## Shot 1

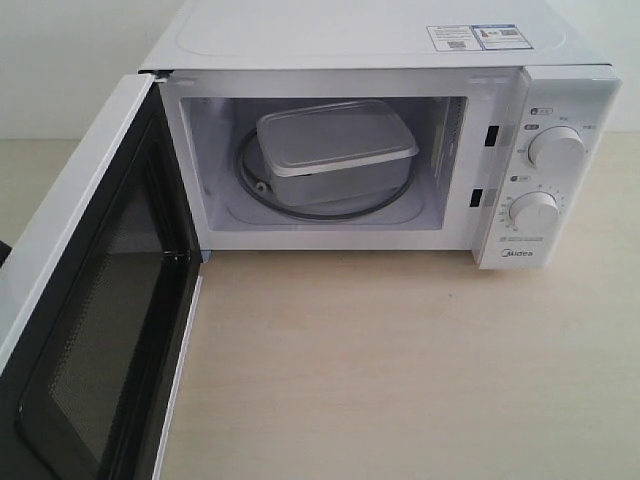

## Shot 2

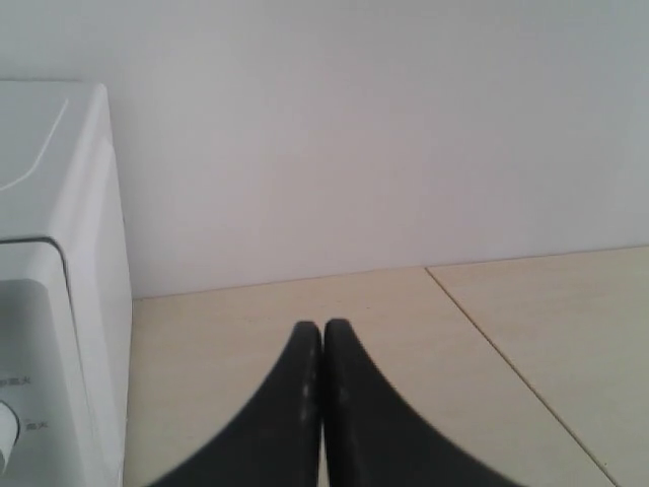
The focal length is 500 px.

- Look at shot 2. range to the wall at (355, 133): 559 mm
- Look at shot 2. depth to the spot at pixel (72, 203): 242 mm
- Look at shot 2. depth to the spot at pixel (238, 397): 472 mm
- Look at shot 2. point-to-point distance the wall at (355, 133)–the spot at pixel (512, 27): 204 mm
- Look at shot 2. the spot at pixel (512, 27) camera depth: 549 mm
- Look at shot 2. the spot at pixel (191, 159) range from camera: 519 mm
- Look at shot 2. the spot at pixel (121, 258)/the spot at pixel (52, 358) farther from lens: the spot at pixel (121, 258)
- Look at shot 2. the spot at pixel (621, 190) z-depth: 729 mm
